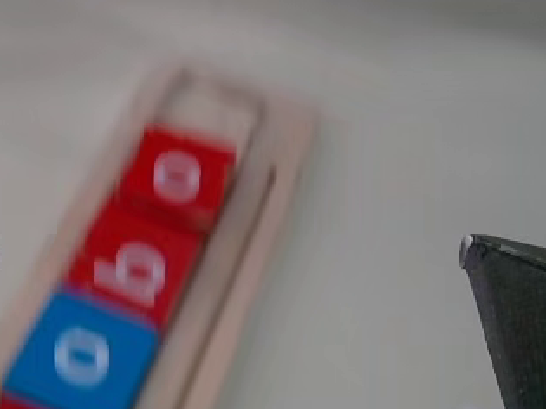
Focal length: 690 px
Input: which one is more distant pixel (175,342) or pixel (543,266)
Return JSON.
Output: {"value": "pixel (175,342)"}
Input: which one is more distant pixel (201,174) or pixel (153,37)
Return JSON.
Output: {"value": "pixel (153,37)"}
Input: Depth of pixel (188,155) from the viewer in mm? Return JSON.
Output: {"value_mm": 213}
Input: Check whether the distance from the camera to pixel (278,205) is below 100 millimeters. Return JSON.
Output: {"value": false}
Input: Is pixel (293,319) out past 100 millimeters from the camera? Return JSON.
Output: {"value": true}
